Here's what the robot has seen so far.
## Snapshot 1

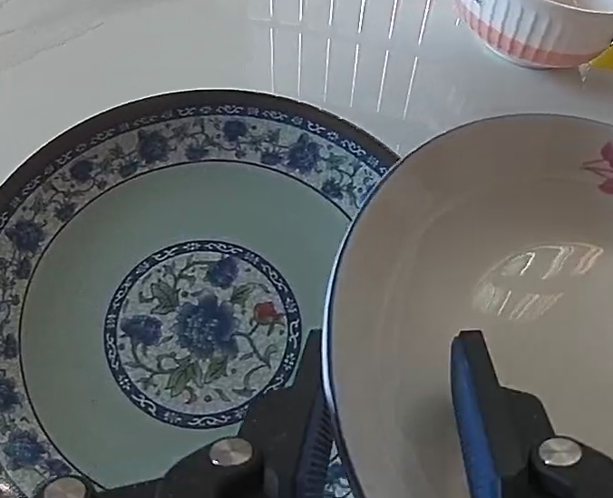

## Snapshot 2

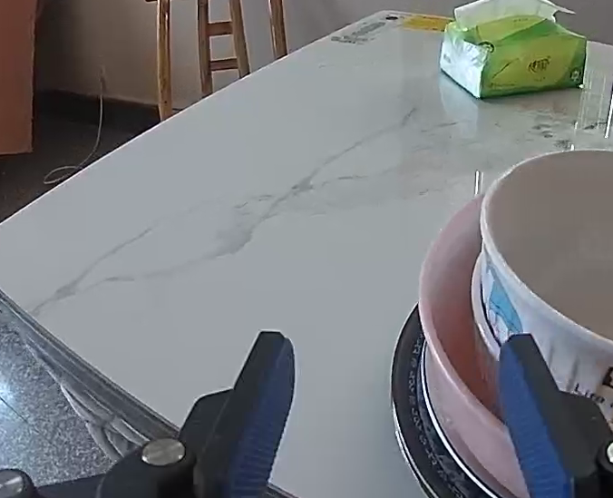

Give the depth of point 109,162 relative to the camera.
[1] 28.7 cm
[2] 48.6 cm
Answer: 2
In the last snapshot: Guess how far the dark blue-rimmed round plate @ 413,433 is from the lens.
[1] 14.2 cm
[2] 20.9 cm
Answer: 2
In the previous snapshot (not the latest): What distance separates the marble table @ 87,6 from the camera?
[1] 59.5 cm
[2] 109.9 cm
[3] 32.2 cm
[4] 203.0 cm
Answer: 3
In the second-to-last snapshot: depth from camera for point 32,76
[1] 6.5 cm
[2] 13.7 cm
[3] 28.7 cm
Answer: 3
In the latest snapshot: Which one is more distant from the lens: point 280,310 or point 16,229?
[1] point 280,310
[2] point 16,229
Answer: 2
